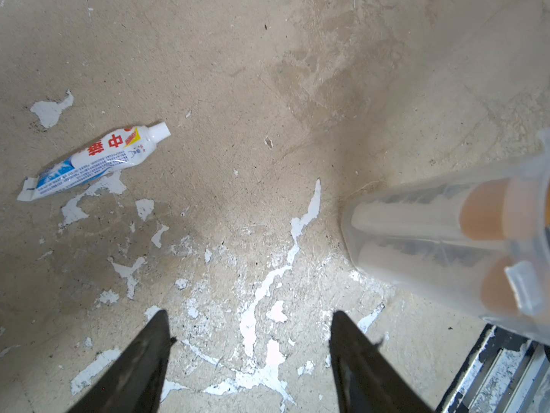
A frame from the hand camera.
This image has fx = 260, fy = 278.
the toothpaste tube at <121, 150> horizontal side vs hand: Left
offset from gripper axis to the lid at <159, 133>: Left by 0.069 metres / up by 0.031 metres
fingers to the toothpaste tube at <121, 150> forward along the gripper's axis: 0.114 metres
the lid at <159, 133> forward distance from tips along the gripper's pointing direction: 0.128 metres
